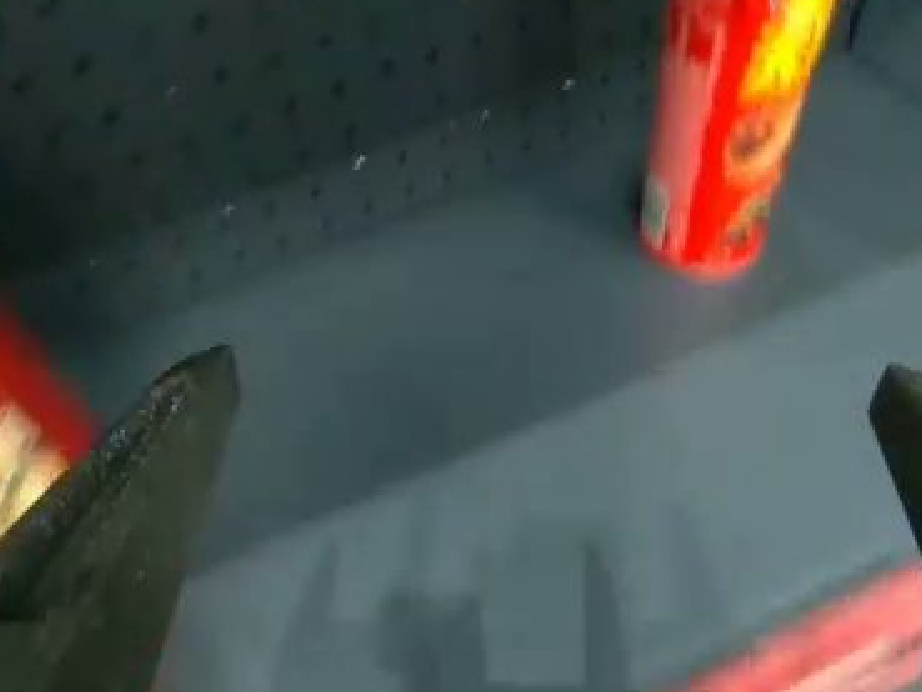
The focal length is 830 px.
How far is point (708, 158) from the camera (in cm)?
36.3
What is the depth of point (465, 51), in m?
0.388
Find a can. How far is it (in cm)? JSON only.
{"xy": [748, 16], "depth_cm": 30.9}
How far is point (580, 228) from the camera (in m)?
0.438
